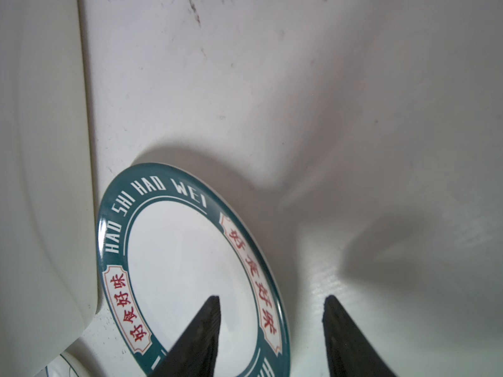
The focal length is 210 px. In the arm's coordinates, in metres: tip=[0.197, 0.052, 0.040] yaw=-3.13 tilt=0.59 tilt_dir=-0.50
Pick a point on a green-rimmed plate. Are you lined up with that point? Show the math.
Green-rimmed plate: at (180, 261)
Spot straight below the gripper: (293, 275)
Error right in the picture ≈ -0.085 m
Error up in the picture ≈ -0.012 m, ignoring height (the point only appears above the landing spot because of the viewpoint)
Picture right, in the arm's axes = (cos(yaw), sin(yaw)) = (cos(-3.13), sin(-3.13)) = (-1.000, -0.012)
Picture up, in the arm's axes = (-sin(yaw), cos(yaw)) = (0.012, -1.000)
Move = error right × picture right + error up × picture up = -0.085 × (-1.000, -0.012) + (-0.012) × (0.012, -1.000) = (0.085, 0.013) m
New position = tip + move = (0.197, 0.052) + (0.085, 0.013) = (0.282, 0.065) m
Length of the move = √(0.085² + 0.013²) = 0.086 m
Lined up (within 0.02 m)? 0.086 ≥ 0.02, so no
